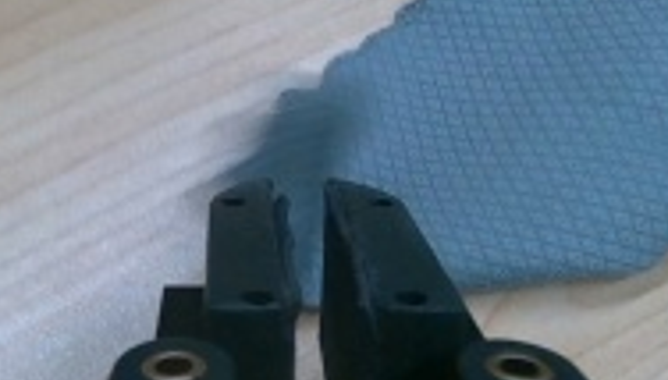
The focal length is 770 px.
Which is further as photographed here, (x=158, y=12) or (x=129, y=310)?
(x=158, y=12)

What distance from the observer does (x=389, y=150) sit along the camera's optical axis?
0.141 metres

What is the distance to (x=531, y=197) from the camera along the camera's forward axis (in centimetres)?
13.9

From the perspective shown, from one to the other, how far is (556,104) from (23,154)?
0.102 m

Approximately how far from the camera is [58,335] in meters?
0.125

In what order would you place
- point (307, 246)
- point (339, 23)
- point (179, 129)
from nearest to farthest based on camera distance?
point (307, 246) → point (179, 129) → point (339, 23)

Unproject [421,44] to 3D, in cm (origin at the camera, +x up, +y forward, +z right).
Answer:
(2.9, 15.8, 1.7)

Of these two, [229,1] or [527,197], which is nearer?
[527,197]

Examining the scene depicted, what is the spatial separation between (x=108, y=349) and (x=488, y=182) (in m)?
0.070

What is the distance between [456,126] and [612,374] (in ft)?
0.164

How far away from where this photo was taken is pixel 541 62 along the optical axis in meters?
0.159

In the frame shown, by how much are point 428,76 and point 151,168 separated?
0.056 meters

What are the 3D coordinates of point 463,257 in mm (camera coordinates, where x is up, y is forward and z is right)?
(-11, 129, 20)

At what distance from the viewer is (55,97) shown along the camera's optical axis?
0.150 m

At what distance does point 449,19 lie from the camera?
0.536 feet

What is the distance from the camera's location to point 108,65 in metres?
0.156

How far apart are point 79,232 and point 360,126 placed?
0.180 feet

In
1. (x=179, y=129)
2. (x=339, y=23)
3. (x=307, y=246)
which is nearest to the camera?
(x=307, y=246)

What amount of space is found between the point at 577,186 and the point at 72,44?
4.06 inches

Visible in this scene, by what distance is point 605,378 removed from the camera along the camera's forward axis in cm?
13.7

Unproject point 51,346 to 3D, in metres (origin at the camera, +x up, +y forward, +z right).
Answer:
(-0.026, 0.124, -0.047)

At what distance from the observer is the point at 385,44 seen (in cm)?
15.9

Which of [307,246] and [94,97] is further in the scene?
[94,97]
